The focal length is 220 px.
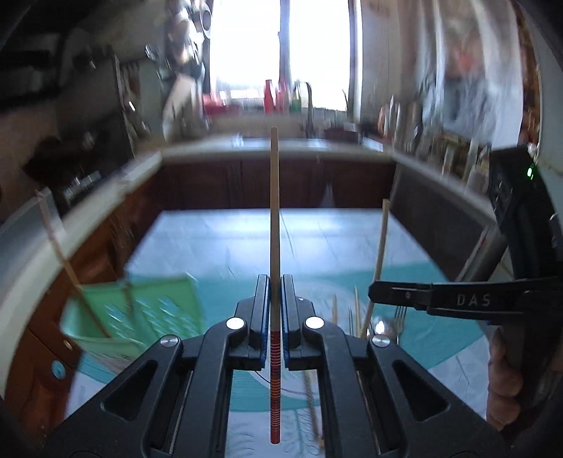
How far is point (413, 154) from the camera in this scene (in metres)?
0.874

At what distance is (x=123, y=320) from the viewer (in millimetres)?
166

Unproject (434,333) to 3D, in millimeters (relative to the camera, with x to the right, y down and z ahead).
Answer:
(264, 184, 249)

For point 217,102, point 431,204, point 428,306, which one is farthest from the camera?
point 217,102

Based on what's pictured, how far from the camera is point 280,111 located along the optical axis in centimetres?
130.0

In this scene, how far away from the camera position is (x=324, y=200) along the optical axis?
1001 mm

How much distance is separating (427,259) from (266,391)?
45.5 centimetres

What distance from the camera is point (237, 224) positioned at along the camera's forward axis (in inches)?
21.59

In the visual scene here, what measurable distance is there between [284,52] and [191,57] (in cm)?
64.5

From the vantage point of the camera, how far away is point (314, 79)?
1258mm

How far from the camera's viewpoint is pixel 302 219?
22.94 inches

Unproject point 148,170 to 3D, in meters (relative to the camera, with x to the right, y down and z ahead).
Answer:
(-0.485, -0.200, 0.715)

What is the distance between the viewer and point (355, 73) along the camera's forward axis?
1.192 m

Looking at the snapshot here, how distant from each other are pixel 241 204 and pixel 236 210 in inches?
1.46

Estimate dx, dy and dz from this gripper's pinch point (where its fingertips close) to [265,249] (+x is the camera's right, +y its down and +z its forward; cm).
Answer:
(-1.9, 2.3, 32.7)

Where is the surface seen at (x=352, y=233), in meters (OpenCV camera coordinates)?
(0.197, 0.029, 0.526)

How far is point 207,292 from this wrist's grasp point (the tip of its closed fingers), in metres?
0.256

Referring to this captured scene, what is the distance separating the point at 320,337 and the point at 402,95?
61.08 inches

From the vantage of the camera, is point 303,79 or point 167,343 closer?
point 167,343

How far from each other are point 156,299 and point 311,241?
37.2cm

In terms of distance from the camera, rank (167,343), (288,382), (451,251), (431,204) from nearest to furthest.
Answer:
(167,343) < (288,382) < (451,251) < (431,204)

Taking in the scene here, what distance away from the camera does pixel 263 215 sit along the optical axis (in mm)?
593

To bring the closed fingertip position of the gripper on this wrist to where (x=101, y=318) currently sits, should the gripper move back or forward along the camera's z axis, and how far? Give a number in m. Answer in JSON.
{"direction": "forward", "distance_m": 0.027}

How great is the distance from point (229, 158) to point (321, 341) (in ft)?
2.849

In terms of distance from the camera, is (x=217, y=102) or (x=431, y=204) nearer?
(x=431, y=204)

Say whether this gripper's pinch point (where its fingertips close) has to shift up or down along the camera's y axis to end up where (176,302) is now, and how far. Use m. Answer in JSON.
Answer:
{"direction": "down", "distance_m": 0.044}

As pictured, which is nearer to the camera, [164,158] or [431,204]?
[431,204]
